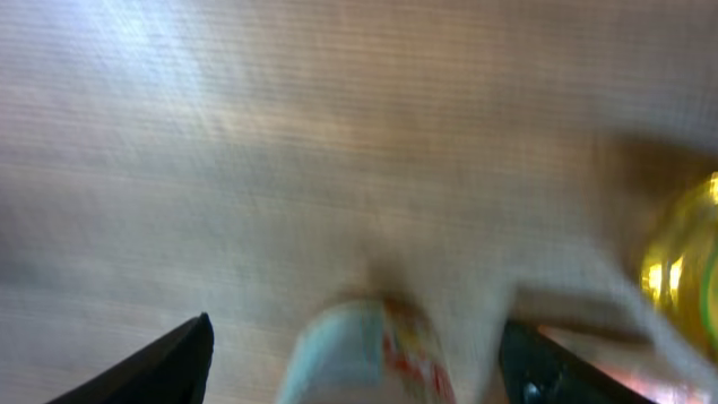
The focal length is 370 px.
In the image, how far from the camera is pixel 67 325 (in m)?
0.177

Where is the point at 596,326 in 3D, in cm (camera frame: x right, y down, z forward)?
(9.9, 5.2, 15.2)

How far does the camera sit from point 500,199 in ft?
0.459

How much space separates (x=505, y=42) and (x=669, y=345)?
0.141 m

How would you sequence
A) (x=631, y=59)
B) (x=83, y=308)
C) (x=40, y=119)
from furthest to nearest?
(x=83, y=308)
(x=40, y=119)
(x=631, y=59)

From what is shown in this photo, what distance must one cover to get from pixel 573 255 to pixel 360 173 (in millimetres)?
90

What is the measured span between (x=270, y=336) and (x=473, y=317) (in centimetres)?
9.1

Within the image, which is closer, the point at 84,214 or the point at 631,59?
the point at 631,59

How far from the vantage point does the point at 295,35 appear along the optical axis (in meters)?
0.129

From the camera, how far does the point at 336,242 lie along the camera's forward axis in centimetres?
15.1

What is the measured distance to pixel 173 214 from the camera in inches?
6.06

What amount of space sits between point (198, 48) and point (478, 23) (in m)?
0.100

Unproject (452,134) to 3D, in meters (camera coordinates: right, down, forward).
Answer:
(0.034, -0.025, 0.134)

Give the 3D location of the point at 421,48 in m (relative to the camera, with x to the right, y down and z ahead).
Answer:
(0.022, -0.053, 0.127)

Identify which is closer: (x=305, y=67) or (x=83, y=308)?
(x=305, y=67)

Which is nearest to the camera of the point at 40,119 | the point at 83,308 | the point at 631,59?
the point at 631,59

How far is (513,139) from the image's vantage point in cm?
13.3

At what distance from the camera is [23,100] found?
14.5 centimetres

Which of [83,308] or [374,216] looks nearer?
[374,216]

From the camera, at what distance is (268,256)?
156 mm

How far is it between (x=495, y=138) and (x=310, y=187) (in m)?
0.072

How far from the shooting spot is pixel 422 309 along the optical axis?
0.157 metres

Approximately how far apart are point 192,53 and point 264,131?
0.038m
